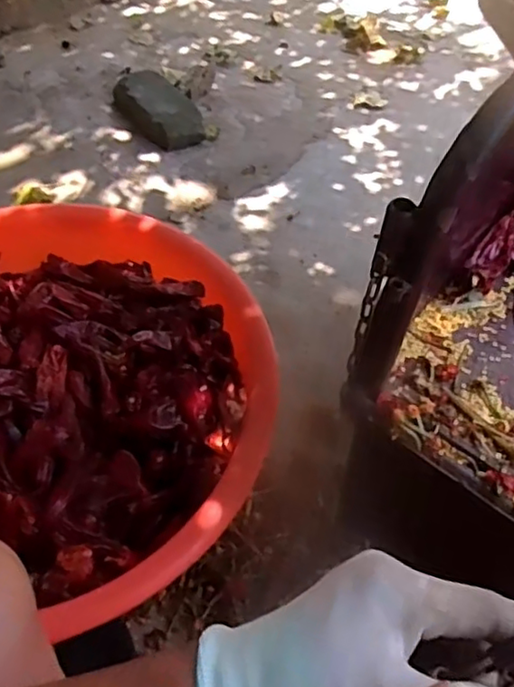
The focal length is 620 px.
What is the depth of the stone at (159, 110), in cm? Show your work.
Endpoints: (122, 76), (198, 144)
Real size ≈ 22.6 cm
Size in pixels = √((198 − 122)² + (144 − 76)²) = 102 px
Depth = focal length × real size ÷ size in pixels = 620 × 22.6 ÷ 102 = 137.4 cm
